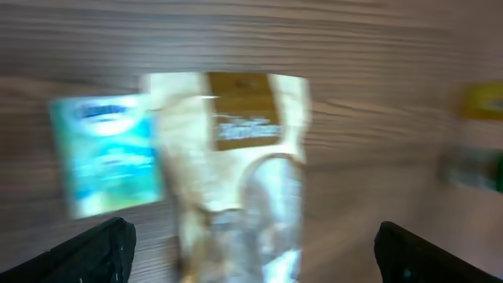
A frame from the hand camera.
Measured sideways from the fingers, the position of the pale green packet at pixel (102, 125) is 9.0 cm to the left.
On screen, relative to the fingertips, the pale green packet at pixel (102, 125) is higher.
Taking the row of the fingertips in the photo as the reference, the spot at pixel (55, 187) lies above it.
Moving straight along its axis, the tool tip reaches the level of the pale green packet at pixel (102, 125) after 7.1 cm.
